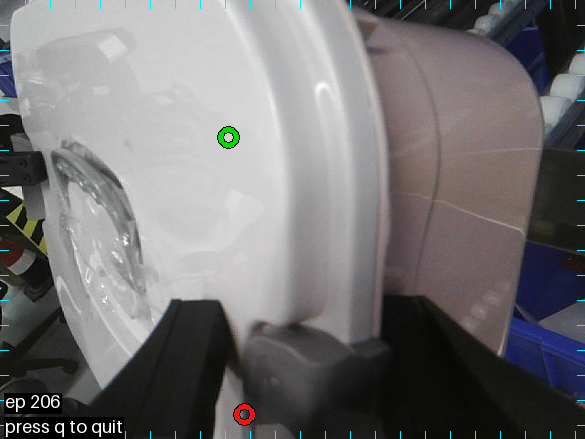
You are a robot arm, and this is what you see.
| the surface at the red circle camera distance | 0.104 meters |
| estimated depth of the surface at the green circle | 0.093 meters |
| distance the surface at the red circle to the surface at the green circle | 0.063 meters |
